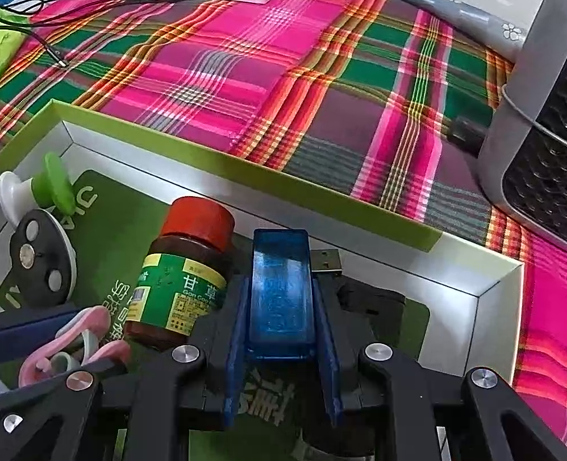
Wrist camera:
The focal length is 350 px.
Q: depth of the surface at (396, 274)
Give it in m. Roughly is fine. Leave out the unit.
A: 0.14
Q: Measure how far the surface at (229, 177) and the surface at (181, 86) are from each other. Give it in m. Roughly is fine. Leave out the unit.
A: 0.11
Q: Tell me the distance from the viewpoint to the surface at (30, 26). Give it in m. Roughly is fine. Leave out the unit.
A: 0.26
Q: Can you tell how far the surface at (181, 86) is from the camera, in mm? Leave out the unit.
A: 207
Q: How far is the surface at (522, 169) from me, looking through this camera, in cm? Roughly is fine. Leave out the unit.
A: 13
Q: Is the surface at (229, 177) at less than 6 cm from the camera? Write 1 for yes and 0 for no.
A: 0
